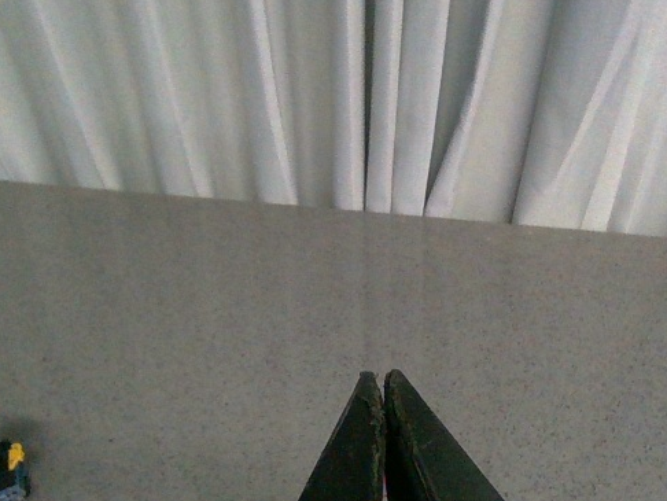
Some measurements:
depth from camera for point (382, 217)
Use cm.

67.3

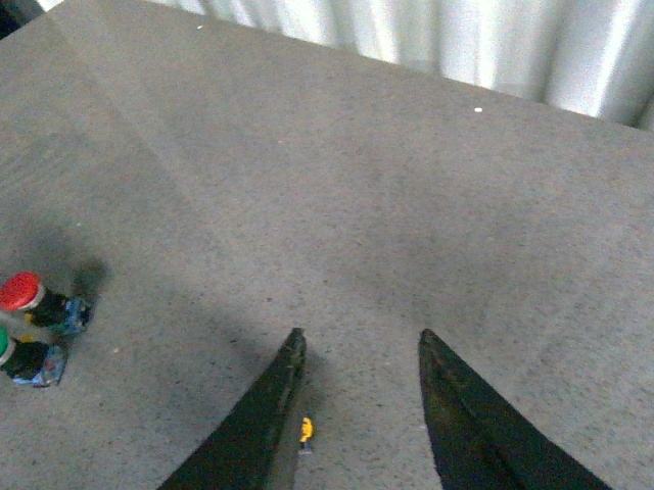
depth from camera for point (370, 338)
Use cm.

34.6

